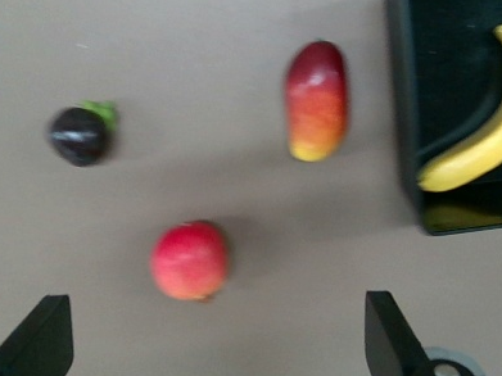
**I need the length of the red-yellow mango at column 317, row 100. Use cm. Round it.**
That's around 12 cm.

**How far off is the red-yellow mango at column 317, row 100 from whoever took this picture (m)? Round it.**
It's 0.48 m away.

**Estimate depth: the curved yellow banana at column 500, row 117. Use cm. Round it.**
Close to 52 cm.

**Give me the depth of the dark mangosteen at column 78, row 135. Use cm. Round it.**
Looks like 49 cm.

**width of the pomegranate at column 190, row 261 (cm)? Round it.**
Roughly 8 cm.

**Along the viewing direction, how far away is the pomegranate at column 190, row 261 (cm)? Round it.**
It's roughly 49 cm from the lens.

